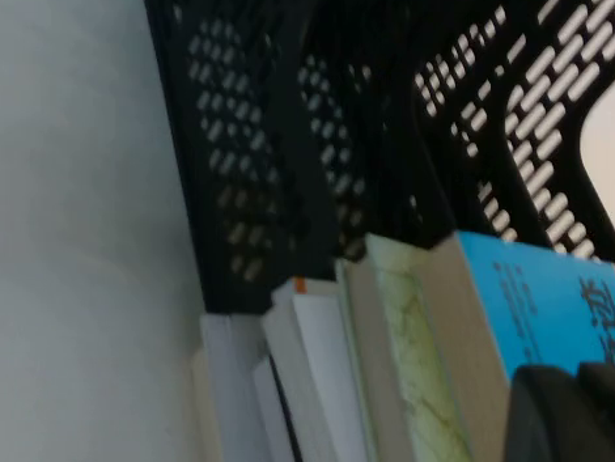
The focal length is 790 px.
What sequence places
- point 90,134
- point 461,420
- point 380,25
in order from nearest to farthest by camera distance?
1. point 461,420
2. point 90,134
3. point 380,25

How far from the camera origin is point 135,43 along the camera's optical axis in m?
0.504

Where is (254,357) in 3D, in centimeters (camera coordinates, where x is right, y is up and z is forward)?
(-2.4, -5.7, 35.6)

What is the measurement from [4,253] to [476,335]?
0.215m

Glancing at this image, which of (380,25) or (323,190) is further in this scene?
(380,25)

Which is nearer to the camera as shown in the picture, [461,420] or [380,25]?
[461,420]

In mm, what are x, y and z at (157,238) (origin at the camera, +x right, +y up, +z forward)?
(-82, -4, 428)

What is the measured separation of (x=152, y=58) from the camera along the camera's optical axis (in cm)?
50.7

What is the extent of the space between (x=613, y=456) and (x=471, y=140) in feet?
1.516

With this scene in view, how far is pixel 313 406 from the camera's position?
0.295 meters

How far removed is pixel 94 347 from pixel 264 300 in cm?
8.3

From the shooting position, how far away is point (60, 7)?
1.569 ft

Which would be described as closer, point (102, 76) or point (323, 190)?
point (323, 190)

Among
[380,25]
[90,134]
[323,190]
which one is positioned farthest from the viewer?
[380,25]

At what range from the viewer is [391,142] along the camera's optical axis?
474mm

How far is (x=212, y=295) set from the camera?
42.0cm

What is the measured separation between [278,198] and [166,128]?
0.403 ft

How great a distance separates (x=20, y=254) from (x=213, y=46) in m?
0.168

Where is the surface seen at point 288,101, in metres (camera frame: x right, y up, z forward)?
(-0.009, 0.065, 0.393)

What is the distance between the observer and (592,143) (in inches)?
31.92

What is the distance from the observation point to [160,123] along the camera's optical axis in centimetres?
47.8

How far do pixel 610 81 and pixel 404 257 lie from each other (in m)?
0.299

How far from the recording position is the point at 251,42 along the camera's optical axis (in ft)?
1.399
